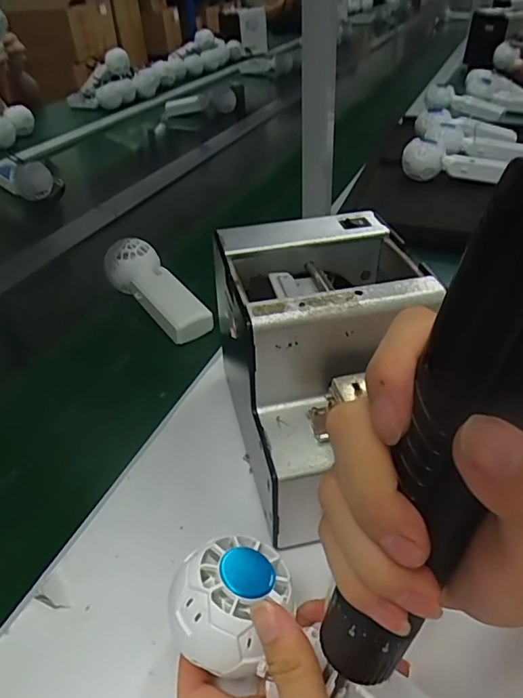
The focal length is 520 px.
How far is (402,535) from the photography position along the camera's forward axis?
16.0 cm

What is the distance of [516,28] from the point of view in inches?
64.89

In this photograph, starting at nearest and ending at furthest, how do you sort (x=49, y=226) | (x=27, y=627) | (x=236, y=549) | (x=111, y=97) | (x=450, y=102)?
(x=236, y=549) < (x=27, y=627) < (x=49, y=226) < (x=450, y=102) < (x=111, y=97)

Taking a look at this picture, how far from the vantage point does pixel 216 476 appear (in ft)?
1.28

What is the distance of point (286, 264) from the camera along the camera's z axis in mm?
373

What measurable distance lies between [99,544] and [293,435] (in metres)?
0.15

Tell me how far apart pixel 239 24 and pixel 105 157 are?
126.2 cm

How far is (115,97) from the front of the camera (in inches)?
58.81

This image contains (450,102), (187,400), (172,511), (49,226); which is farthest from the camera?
(450,102)

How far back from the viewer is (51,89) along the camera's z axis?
5.479 feet

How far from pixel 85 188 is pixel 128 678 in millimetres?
1742

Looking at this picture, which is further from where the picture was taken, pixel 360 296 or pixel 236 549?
pixel 360 296

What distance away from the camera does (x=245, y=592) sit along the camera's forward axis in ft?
0.80

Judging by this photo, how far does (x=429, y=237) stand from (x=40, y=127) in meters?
1.41

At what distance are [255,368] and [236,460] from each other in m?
0.12

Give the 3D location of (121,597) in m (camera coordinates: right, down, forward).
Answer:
(-0.084, 0.150, 0.314)

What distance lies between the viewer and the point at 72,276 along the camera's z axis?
98.4cm

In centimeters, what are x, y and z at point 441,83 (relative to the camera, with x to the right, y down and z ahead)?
(43.2, -63.7, 125.0)

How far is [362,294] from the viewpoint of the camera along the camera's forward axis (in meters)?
0.31

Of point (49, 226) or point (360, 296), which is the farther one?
point (49, 226)

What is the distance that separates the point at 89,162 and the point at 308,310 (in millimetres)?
1609

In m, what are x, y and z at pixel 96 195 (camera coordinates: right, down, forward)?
(-0.570, -0.530, 1.795)

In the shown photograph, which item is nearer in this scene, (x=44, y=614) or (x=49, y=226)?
(x=44, y=614)
